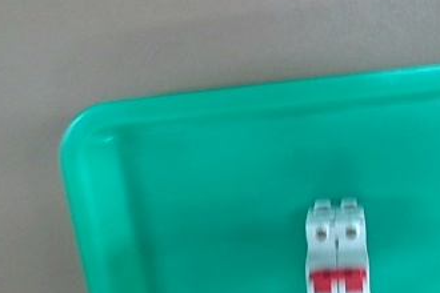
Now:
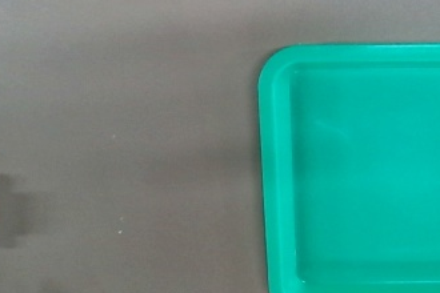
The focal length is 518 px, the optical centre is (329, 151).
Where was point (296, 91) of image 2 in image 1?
[126, 162]
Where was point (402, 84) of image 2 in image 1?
[266, 140]
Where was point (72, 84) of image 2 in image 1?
out of view
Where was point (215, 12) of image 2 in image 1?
[3, 69]
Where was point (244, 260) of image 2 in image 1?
out of view
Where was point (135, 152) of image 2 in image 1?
out of view
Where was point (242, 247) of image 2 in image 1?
out of view
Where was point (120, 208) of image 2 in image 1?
out of view
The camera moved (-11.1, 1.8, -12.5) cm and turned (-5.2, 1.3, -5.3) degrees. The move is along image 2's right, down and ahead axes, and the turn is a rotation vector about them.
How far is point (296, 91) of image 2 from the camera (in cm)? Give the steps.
Match in image 1: (126, 162)
Lens distortion: small
Without the rotation = (126, 162) rotated by (5.2, -1.3, 5.3) degrees = (114, 95)
Parallax in x = 114 - 296 = -182 px
Pixels from centre = 114 - 329 = -215 px
Depth = (focal length * move right - pixels from centre * move ahead) / parallax = (518 * (-11.1) - (-215) * (-12.5)) / (-182) = (-5749.8 - 2687.5) / (-182) = -8437.3 / (-182) = 46.4 cm
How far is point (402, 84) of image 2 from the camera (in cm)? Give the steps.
Match in image 1: (266, 140)
Lens distortion: small
Without the rotation = (266, 140) rotated by (5.2, -1.3, 5.3) degrees = (257, 86)
Parallax in x = 257 - 402 = -145 px
Pixels from centre = 257 - 329 = -72 px
Depth = (focal length * move right - pixels from centre * move ahead) / parallax = (518 * (-11.1) - (-72) * (-12.5)) / (-145) = (-5749.8 - 900) / (-145) = -6649.8 / (-145) = 45.9 cm
